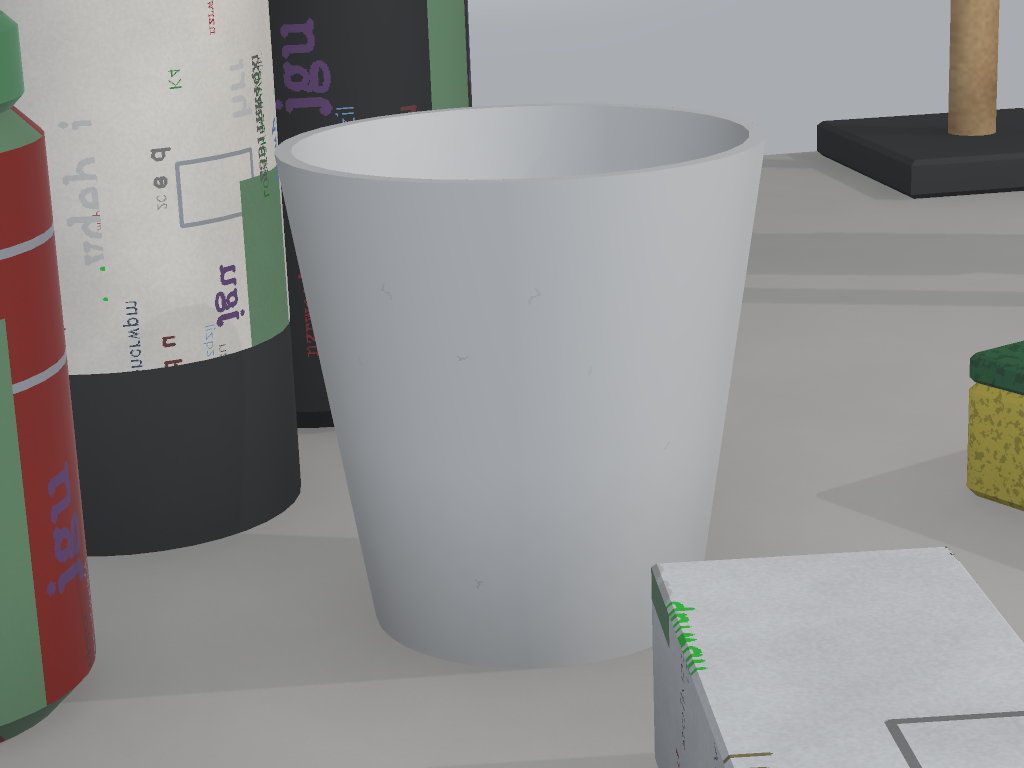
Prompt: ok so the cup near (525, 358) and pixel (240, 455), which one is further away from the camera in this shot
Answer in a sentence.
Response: Pixel (240, 455) is further away.

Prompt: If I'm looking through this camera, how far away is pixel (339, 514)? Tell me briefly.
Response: Approximately 45.0 cm.

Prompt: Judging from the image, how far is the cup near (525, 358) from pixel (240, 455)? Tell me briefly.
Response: Approximately 11.6 cm.

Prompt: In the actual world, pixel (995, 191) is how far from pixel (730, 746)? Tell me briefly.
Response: Around 56.0 cm, point to point.

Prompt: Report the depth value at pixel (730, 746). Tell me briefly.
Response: 25.5 cm.

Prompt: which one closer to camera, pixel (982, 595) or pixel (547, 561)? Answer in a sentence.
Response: Pixel (982, 595) is closest.

